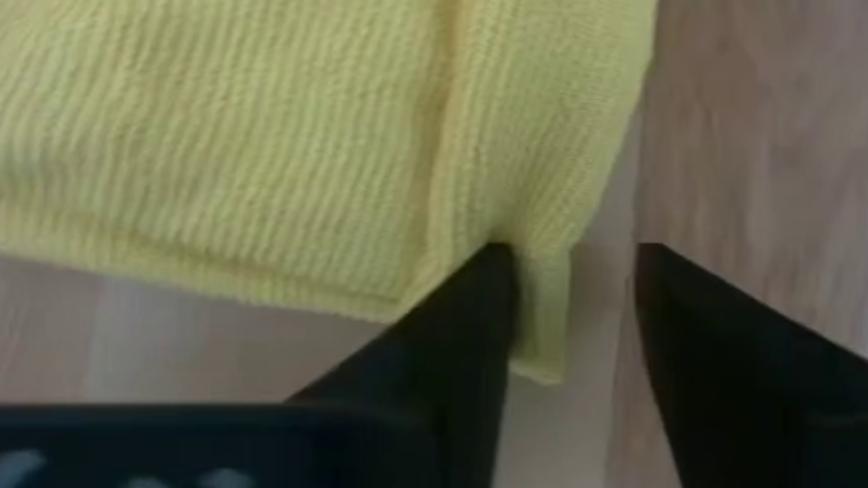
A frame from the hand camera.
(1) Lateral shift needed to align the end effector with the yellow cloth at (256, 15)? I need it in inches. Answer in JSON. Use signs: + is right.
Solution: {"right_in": -1.9}
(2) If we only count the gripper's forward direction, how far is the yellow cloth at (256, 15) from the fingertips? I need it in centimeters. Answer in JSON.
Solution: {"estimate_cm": 0.5}
